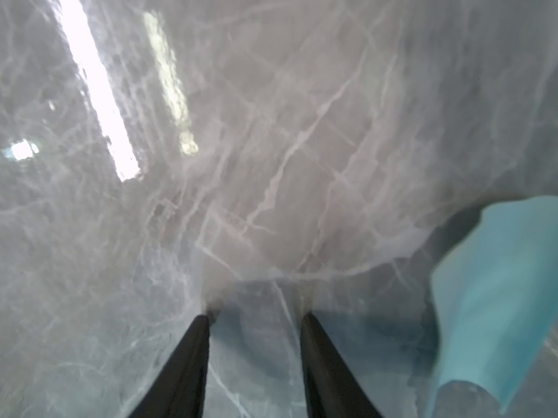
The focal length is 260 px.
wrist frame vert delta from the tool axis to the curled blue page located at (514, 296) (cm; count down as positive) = -1.5
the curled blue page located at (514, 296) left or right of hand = right
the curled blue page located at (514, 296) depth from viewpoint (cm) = 8.9
